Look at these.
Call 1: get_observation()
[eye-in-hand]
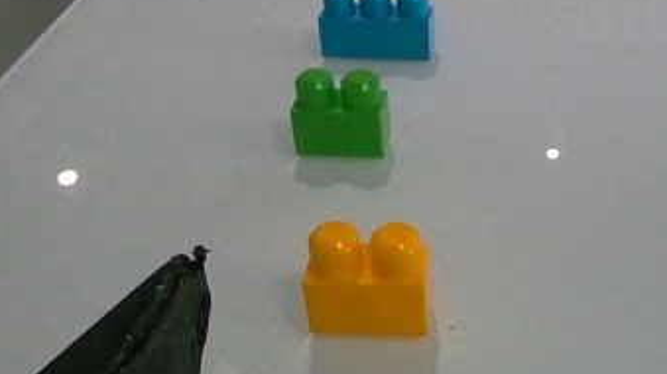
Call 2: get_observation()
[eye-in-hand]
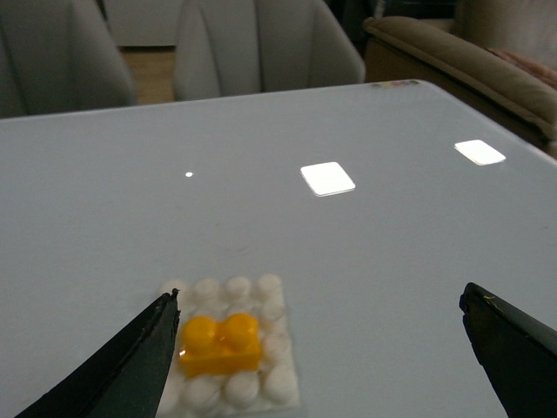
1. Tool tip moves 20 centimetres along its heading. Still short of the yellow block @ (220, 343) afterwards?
No
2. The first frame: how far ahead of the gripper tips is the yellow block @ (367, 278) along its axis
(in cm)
The forward distance from the fingertips along the gripper's pointing direction to the yellow block @ (367, 278) is 22.0 centimetres.
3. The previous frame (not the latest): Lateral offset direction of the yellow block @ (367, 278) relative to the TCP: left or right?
To center on the yellow block @ (367, 278), the arm must translate left.
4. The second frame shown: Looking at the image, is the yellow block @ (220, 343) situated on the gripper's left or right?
Measured against the claw, the yellow block @ (220, 343) lies left.
